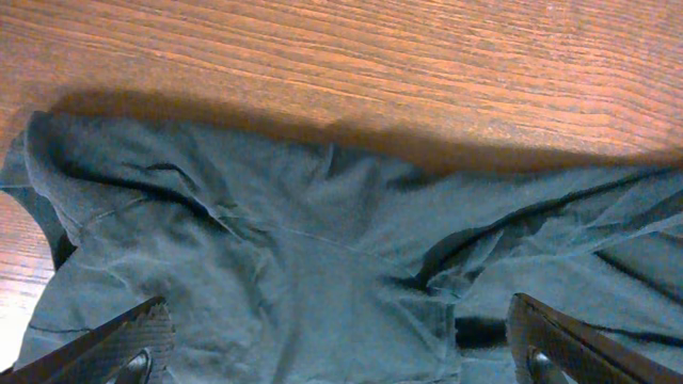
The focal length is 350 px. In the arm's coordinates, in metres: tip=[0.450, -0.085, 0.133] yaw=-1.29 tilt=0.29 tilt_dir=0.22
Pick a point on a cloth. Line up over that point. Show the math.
Cloth: at (320, 245)
Going straight down, the gripper lands at: (337, 214)
Error right in the image ~ -0.011 m
Error up in the image ~ -0.022 m
Image right, in the arm's axes = (cos(yaw), sin(yaw)) = (cos(-1.29), sin(-1.29)) = (0.277, -0.961)
Image up, in the arm's axes = (-sin(yaw), cos(yaw)) = (0.961, 0.277)
Move = error right * image right + error up * image up = -0.011 * (0.277, -0.961) + (-0.022) * (0.961, 0.277) = (-0.024, 0.004) m
Goal = tip + move = (0.450, -0.085) + (-0.024, 0.004) = (0.426, -0.081) m
Length of the move = sqrt((-0.024)**2 + 0.004**2) = 0.024 m
Already lined up (within 0.02 m)? 0.024 >= 0.02, so no
